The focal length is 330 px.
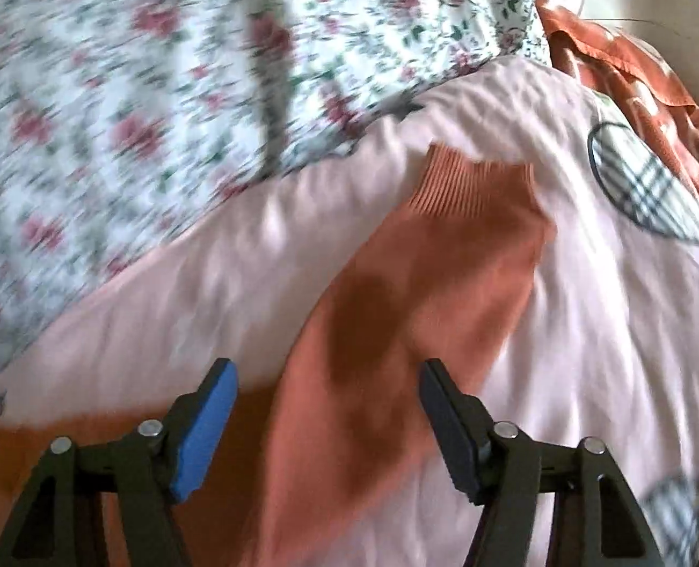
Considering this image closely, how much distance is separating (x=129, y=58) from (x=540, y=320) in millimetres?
342

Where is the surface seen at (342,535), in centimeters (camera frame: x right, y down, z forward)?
(-0.1, 13.0, 13.4)

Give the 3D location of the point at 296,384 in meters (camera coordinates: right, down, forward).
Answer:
(-0.027, 0.053, 0.166)

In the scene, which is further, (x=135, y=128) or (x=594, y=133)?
(x=594, y=133)

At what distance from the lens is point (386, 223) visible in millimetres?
213

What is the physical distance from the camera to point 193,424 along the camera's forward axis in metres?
0.074

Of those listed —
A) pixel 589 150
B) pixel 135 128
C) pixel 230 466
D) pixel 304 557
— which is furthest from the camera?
pixel 589 150

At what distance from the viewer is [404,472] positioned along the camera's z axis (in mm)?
147

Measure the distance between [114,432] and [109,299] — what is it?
0.432 feet

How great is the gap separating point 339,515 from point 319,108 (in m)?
0.298

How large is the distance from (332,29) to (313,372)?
27.1 centimetres

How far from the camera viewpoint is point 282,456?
0.494 feet

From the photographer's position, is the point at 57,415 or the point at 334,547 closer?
the point at 334,547

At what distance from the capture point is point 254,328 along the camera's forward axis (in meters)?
0.206

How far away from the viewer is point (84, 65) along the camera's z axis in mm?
148

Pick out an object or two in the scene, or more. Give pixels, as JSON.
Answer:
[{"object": "crumpled orange-and-white garment", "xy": [653, 86]}]

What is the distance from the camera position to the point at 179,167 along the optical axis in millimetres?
235

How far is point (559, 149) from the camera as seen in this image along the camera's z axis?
0.763 ft
